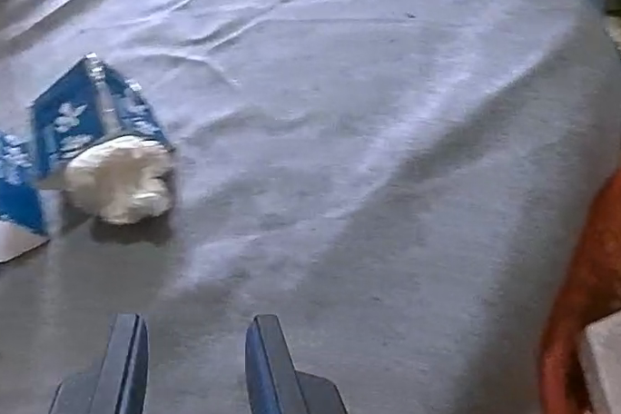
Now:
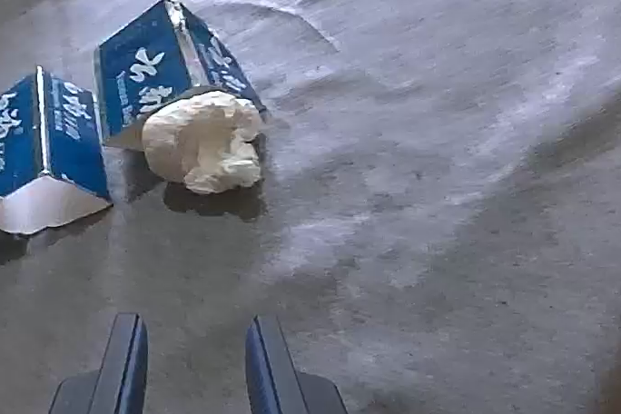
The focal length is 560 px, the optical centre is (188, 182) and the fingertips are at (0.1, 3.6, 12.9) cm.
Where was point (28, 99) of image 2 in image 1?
out of view
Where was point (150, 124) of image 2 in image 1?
[71, 168]
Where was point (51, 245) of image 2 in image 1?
out of view
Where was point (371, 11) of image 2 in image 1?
[270, 52]
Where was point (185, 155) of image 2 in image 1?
[102, 192]
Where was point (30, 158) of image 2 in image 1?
out of view
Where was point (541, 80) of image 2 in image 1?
[417, 100]
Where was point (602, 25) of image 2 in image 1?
[477, 43]
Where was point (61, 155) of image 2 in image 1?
[2, 199]
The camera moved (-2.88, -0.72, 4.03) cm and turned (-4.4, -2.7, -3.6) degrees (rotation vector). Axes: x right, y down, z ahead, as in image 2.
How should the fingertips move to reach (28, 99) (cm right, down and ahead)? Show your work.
In image 1: out of view, so can't triangulate
Depth by eye ≈ 30.1 cm
Right of the camera ≈ -8.9 cm
Down from the camera ≈ -4.6 cm
From the fingertips = (right, down, depth) - fingertips = (-8.9, -4.6, 30.1) - (0.1, 3.6, 12.9) = (-9.0, -8.2, 17.2) cm
Between the fingers? no
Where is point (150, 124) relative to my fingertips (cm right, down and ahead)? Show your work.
In image 1: (71, 168)
Lens distortion: small
Corrected for the turn = (71, 168) rotated by (4.4, 2.7, 3.6) degrees = (100, 119)
Shift in x = 100 - 150 = -50 px
Pixels from centre = 100 - 188 = -88 px
Depth = (focal length × move right - pixels from centre × move ahead) / shift = (560 × (-2.88) - (-88) × 4.03) / (-50) = (-1612.8 - (-354.64)) / (-50) = -1258.16 / (-50) = 25.2 cm
Right of the camera = (x - centre x) × depth / focal length = (150 - 188) × 25.2 / 560 = -1.7 cm
Down from the camera = (y - centre y) × depth / focal length = (124 - 182) × 25.2 / 560 = -2.6 cm
From the fingertips = (right, down, depth) - fingertips = (-1.7, -2.6, 25.2) - (0.1, 3.6, 12.9) = (-1.8, -6.2, 12.3) cm
Between the fingers? no
